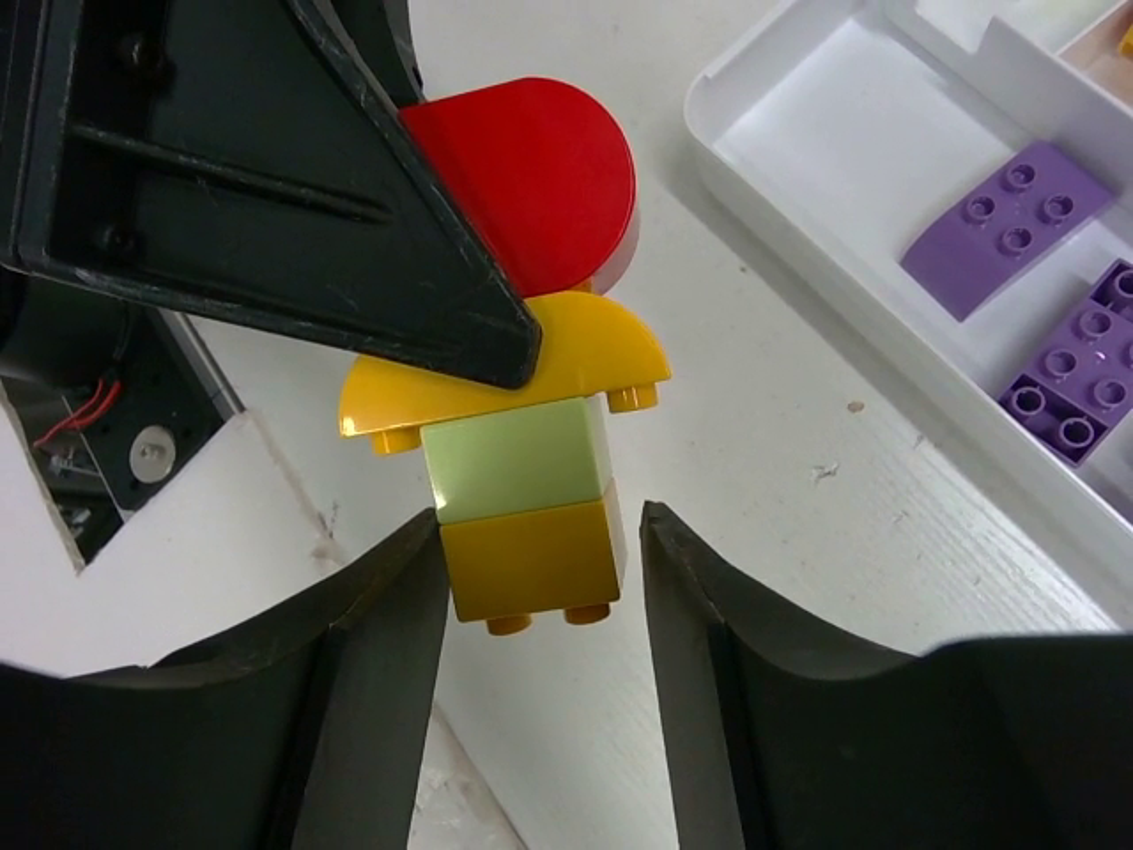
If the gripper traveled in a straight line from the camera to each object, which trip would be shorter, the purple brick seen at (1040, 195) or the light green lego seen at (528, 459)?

The light green lego.

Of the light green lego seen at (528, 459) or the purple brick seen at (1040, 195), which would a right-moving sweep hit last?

The purple brick.

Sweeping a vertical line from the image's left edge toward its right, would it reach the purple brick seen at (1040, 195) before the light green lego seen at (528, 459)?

No.

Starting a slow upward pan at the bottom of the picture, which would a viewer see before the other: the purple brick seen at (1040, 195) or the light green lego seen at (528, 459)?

The light green lego.

